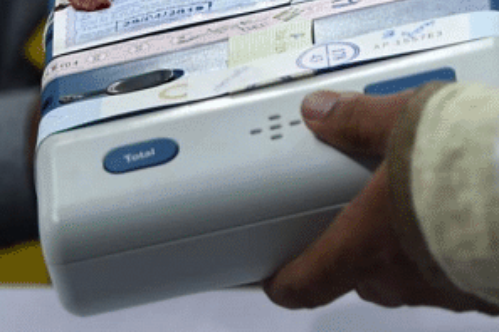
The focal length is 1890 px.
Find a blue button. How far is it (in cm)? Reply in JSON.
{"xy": [410, 81], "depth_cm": 68.6}
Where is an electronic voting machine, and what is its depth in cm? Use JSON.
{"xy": [247, 59], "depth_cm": 71.5}
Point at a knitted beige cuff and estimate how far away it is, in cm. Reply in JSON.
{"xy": [464, 197], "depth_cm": 63.9}
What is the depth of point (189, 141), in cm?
69.3
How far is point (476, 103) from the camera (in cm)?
64.7
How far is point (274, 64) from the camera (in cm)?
70.8
